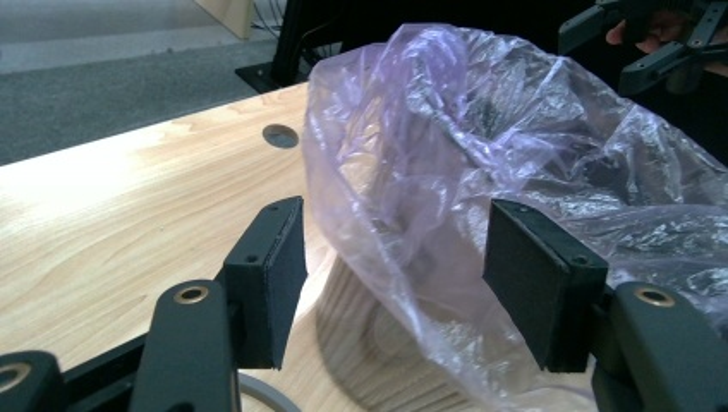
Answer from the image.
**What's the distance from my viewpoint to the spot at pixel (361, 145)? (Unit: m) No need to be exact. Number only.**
0.17

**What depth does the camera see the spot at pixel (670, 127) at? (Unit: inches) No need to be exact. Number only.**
10

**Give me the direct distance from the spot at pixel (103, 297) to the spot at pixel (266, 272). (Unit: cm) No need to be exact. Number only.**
30

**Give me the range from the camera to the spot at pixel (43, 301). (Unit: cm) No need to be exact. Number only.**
28

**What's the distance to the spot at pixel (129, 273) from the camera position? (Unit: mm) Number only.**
318

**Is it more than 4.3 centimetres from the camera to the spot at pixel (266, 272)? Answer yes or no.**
yes

